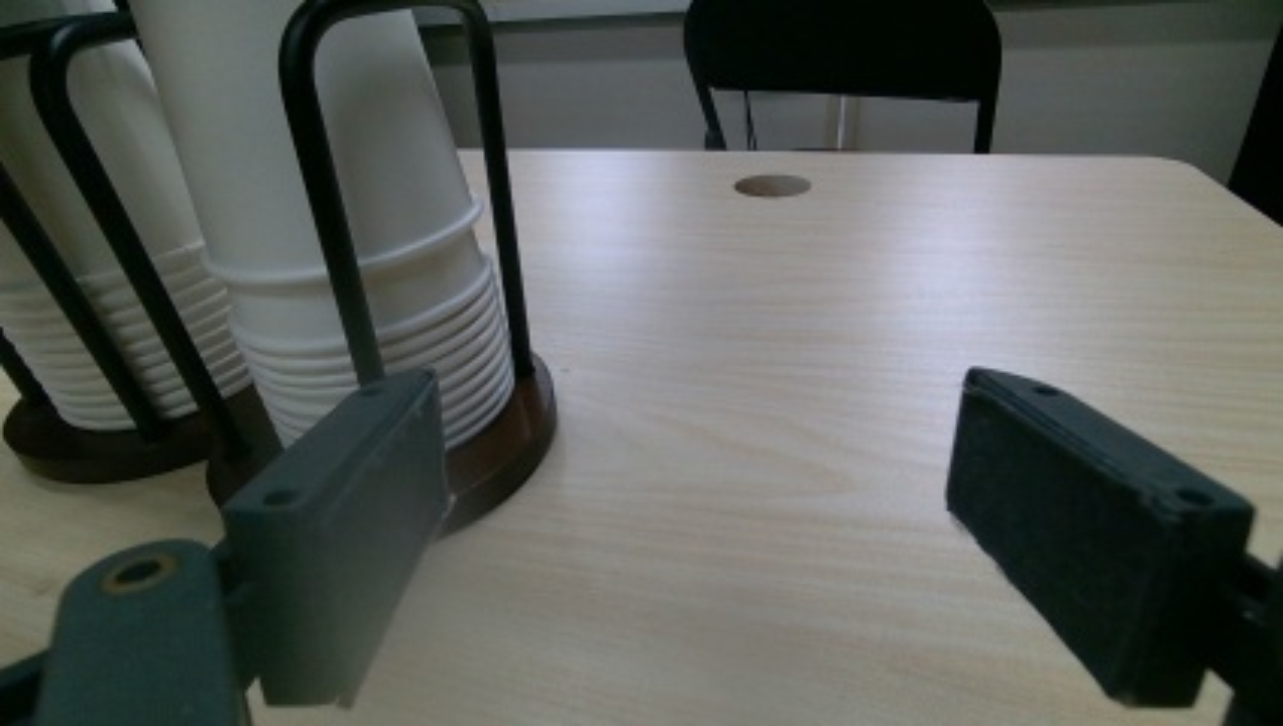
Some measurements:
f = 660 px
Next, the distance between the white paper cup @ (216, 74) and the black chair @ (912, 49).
89.5 cm
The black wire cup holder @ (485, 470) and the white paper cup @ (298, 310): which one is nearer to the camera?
the white paper cup
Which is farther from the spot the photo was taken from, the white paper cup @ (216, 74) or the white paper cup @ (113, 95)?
the white paper cup @ (113, 95)
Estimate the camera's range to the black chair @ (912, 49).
84.0 cm
